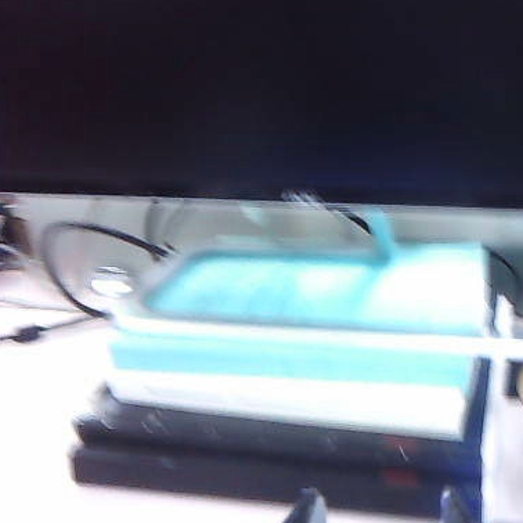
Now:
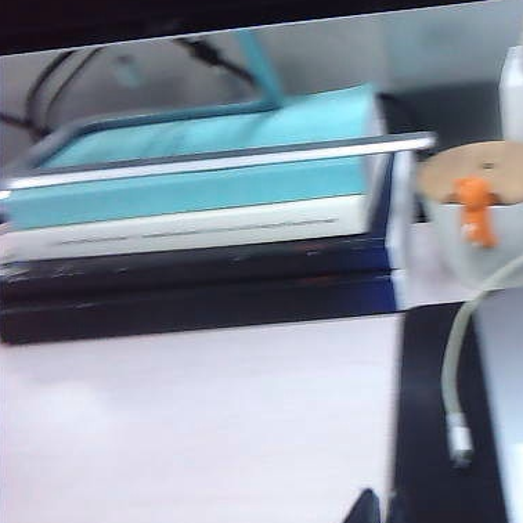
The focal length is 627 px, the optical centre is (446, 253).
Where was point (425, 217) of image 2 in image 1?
[517, 397]
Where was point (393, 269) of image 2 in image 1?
[483, 480]
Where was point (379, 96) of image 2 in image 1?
[486, 255]
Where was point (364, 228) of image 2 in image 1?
[459, 430]
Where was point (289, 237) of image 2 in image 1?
[381, 424]
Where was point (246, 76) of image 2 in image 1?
[363, 225]
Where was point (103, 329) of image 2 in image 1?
[181, 487]
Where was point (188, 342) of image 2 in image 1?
[262, 520]
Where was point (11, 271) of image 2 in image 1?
[106, 411]
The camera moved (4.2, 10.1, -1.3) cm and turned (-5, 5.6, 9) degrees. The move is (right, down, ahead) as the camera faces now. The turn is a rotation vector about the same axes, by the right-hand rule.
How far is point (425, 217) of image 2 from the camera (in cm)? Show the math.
In image 1: (517, 397)
Lens distortion: small
Corrected for the turn = (517, 397) rotated by (5, -5.6, -9) degrees = (472, 332)
Parallax in y = 332 - 217 = 115 px
Pixels from centre = 332 - 253 = 79 px
Depth = (focal length * move down - pixels from centre * move ahead) / parallax = (627 * 10.1 - 79 * (-1.3)) / 115 = (6332.7 - (-102.7)) / 115 = 6435.4 / 115 = 56.0 cm
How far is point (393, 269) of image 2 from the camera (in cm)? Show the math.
In image 1: (483, 480)
Lens distortion: small
Corrected for the turn = (483, 480) rotated by (5, -5.6, -9) degrees = (452, 416)
Parallax in y = 416 - 269 = 147 px
Pixels from centre = 416 - 253 = 163 px
Depth = (focal length * move down - pixels from centre * move ahead) / parallax = (627 * 10.1 - 163 * (-1.3)) / 147 = (6332.7 - (-211.9)) / 147 = 6544.6 / 147 = 44.5 cm
